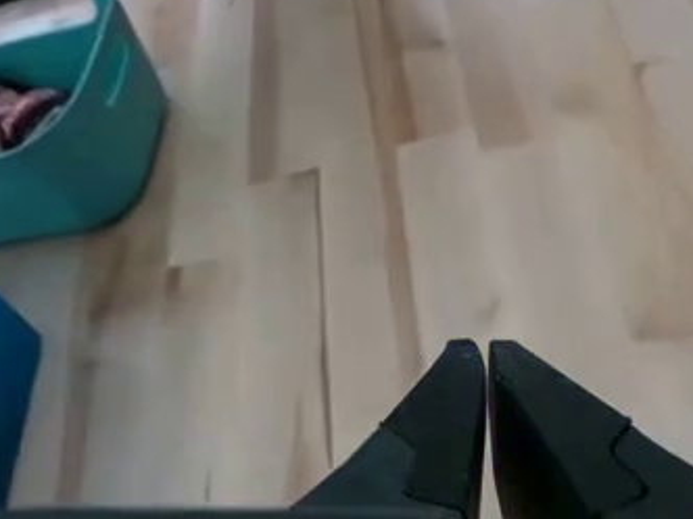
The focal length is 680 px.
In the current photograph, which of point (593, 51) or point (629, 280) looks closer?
point (629, 280)

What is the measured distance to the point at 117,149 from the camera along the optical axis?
380 mm

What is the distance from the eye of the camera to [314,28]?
446 millimetres

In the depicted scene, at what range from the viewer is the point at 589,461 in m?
0.064

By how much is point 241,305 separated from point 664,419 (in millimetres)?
201

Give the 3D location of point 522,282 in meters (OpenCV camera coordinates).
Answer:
(0.079, 0.010, 0.296)

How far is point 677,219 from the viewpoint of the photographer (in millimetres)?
286

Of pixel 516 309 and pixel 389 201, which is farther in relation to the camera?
pixel 389 201

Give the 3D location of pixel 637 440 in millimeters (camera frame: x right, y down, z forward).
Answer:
(31, 19, 69)

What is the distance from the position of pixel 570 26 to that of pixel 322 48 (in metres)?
0.155

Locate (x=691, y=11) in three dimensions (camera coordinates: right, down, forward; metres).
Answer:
(0.189, -0.136, 0.348)

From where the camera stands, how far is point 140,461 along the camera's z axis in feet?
1.030

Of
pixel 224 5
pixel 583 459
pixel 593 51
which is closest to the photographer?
pixel 583 459

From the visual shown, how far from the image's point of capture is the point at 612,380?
25.9 centimetres

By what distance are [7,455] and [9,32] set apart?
1.237 feet

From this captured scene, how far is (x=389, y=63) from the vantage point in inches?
15.88

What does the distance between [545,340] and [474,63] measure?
17.9cm

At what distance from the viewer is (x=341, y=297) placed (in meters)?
0.325

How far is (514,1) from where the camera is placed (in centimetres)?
39.9

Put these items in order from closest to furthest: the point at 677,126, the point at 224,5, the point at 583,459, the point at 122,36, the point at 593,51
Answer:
the point at 583,459 → the point at 677,126 → the point at 593,51 → the point at 122,36 → the point at 224,5

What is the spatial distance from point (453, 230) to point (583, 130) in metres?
0.085

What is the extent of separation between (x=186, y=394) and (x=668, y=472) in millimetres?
286

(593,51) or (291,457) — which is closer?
(291,457)
